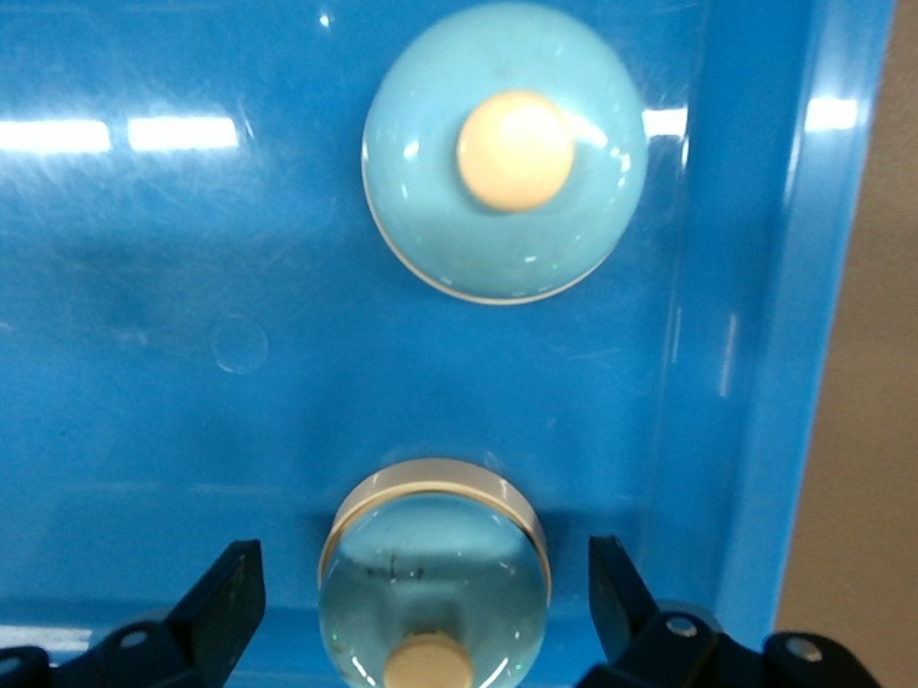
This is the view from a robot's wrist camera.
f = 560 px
Measured sideways from the fingers, the position of the light blue bell @ (x=435, y=572) is 0.4 cm to the right.
